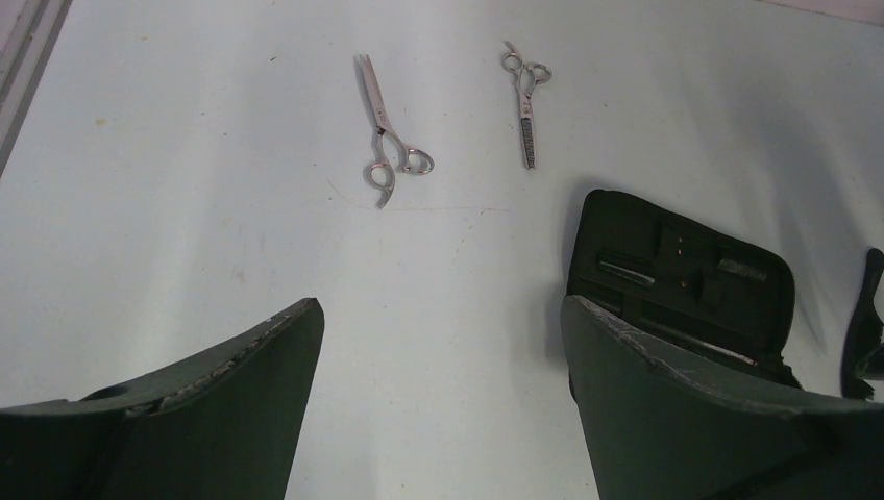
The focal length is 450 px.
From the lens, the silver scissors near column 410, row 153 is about 41 cm away.
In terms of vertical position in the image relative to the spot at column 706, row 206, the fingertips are further down.
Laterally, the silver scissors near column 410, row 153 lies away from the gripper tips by 3 cm left.
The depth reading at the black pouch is 41 cm.
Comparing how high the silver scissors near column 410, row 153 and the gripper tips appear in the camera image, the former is higher.
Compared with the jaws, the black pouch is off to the right.
